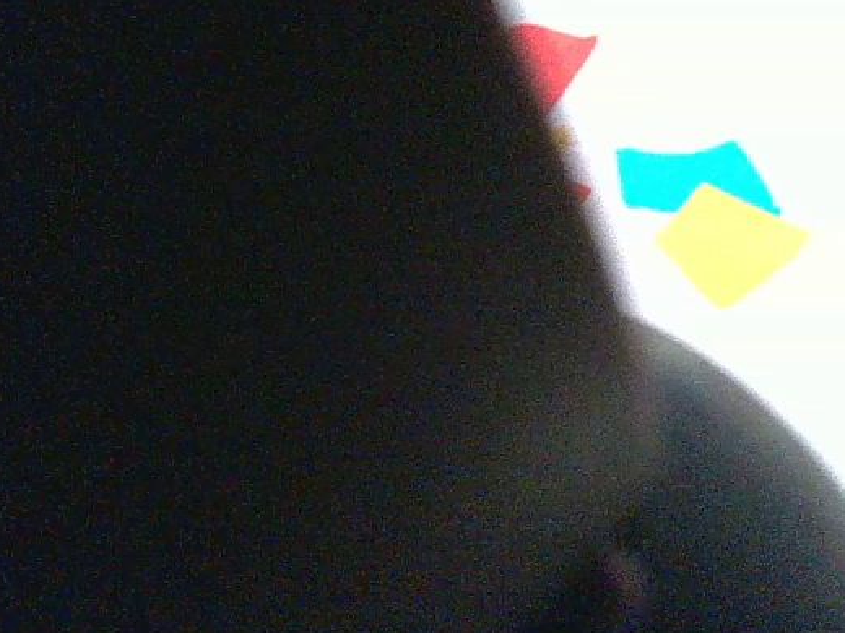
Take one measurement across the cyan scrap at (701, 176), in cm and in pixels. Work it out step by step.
True size ≈ 6.5 cm
Opposite edges: (619, 175), (760, 177)
Apparent size = √((760 - 619)² + (177 - 175)²) = 141 px
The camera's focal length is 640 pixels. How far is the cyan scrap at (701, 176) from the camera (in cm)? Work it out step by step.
Depth = focal length · true size / apparent size = 640 · 6.5 / 141 = 29.5 cm
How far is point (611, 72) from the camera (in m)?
0.355
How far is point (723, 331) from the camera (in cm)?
27.0
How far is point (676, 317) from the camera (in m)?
0.278
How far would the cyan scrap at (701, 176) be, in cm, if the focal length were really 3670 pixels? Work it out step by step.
Depth = focal length · true size / apparent size = 3670 · 6.5 / 141 = 169.2 cm
